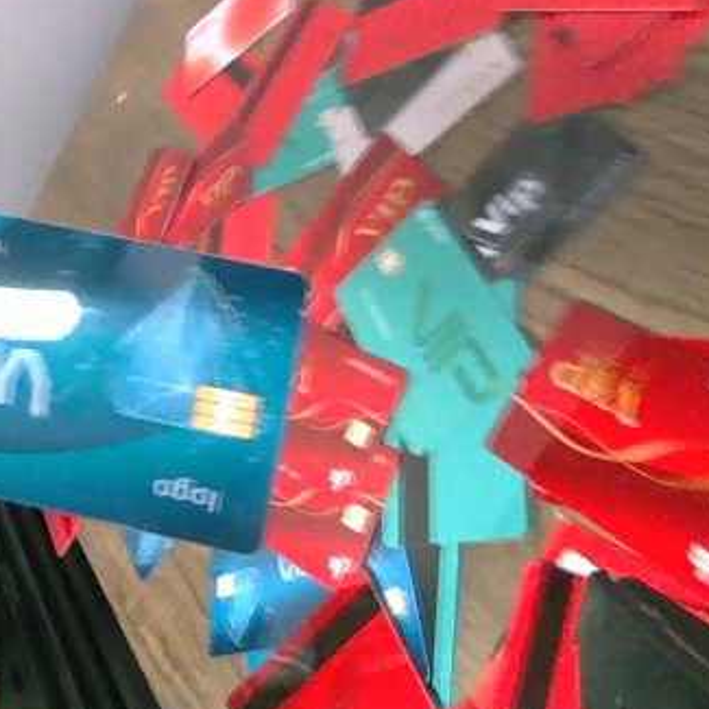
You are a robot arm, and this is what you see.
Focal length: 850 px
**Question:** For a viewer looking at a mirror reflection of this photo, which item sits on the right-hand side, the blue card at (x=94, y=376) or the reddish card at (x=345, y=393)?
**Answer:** the blue card

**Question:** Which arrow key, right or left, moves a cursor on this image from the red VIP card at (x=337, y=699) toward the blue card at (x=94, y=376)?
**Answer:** left

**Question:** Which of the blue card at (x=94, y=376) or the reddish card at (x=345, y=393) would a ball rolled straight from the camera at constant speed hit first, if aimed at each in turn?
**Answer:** the blue card

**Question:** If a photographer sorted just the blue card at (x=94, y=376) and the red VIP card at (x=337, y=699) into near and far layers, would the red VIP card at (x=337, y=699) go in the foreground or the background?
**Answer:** the background

